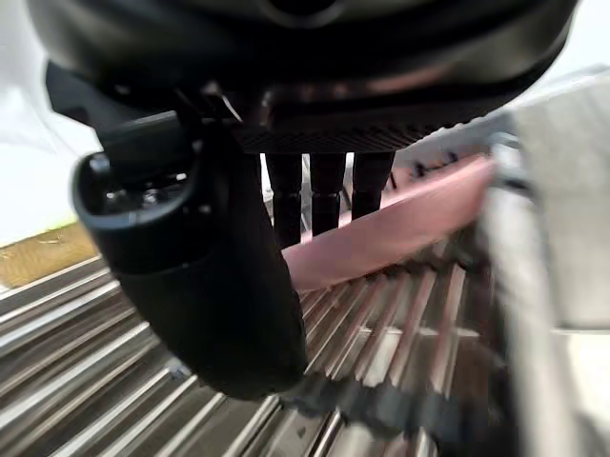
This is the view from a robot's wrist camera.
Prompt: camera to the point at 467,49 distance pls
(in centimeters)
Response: 4.2

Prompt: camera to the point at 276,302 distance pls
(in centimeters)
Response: 6.6

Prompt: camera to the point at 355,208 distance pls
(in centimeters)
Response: 14.0

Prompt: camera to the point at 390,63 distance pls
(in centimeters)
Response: 4.4

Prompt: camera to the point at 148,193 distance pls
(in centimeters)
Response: 4.8

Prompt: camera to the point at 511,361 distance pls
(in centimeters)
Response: 7.6

